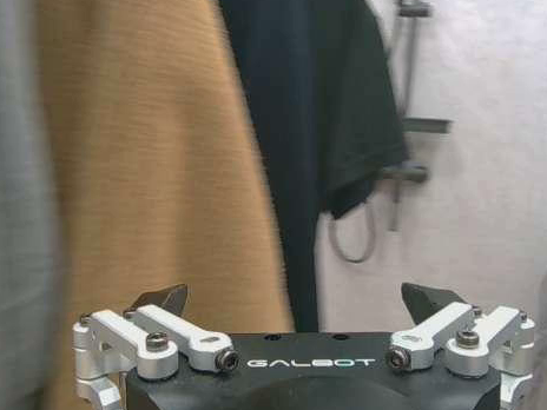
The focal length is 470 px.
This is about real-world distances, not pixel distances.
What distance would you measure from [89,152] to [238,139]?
0.073m

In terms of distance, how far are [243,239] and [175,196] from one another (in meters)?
0.044

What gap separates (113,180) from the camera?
20.9 cm

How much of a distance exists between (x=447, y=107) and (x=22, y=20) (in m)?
1.529

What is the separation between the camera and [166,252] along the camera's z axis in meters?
0.222

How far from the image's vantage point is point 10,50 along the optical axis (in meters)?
0.171

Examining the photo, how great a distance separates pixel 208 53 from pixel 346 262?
59.38 inches

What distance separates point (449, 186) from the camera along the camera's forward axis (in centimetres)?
155.7

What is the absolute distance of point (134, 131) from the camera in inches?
8.30

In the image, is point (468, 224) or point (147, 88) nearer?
point (147, 88)

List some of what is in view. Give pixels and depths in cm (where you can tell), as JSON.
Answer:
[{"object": "garment", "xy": [307, 98]}, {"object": "tan coat", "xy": [152, 133], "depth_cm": 21.4}]

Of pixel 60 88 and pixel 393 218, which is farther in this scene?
pixel 393 218

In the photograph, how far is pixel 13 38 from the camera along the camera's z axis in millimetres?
173

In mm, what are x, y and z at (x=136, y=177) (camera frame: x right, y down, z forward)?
(-62, -13, 211)

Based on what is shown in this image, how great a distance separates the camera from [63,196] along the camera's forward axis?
0.707 ft

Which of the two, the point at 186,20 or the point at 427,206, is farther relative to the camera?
the point at 427,206

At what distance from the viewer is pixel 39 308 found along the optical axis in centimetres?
19.8

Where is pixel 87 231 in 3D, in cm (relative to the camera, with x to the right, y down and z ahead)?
(-8.4, 1.2, 21.0)
